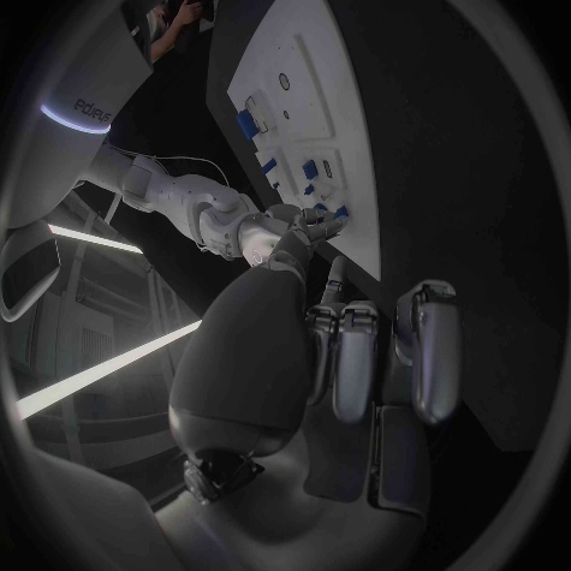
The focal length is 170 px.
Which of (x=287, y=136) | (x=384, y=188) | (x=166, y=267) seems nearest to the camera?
(x=384, y=188)

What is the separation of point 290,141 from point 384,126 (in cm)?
19.1

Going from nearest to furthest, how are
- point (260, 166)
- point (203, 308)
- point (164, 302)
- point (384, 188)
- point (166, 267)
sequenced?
1. point (384, 188)
2. point (260, 166)
3. point (166, 267)
4. point (203, 308)
5. point (164, 302)

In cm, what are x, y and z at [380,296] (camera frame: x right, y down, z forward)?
(20.9, 1.9, 32.3)

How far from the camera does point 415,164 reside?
109 mm

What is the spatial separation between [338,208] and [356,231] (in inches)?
1.82

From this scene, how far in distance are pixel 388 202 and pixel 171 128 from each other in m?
1.165

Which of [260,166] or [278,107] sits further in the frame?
[260,166]

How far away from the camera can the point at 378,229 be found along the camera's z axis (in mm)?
213

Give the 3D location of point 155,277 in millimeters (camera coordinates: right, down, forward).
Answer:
(-2295, -120, 2354)

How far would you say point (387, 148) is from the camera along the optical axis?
0.126 m

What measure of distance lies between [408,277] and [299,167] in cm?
25.4

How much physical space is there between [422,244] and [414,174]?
0.243 ft

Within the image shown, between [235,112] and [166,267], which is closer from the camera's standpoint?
[235,112]

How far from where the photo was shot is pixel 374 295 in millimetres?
350

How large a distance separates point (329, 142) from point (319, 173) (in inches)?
2.23

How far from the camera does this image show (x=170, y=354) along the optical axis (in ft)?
6.208

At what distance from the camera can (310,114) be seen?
0.165m

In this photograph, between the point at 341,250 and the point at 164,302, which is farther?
the point at 164,302

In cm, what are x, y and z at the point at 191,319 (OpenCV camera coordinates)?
(-163.3, 46.8, 255.2)

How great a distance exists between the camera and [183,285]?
1417 mm

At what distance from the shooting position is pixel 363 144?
0.476ft

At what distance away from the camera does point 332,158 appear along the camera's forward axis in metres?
0.191
